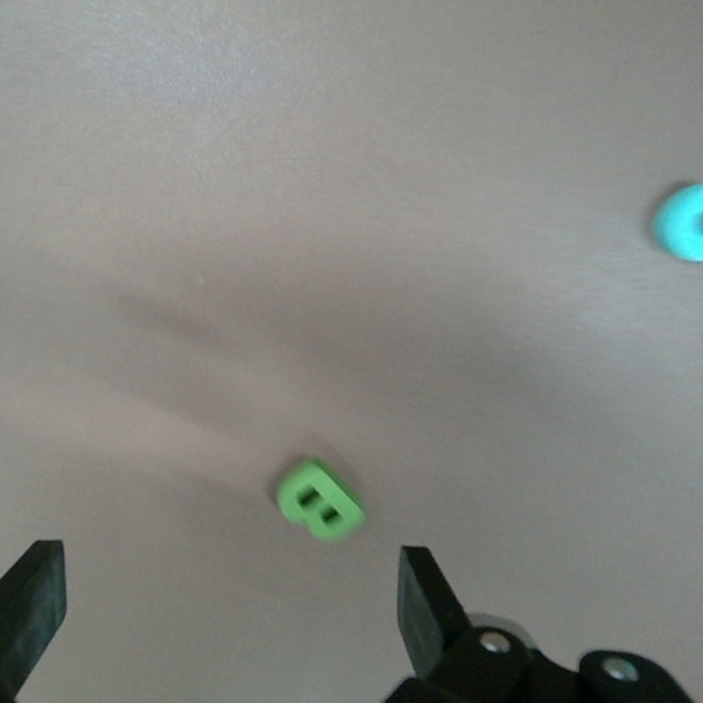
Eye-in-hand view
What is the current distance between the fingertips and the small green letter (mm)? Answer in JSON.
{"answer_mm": 71}
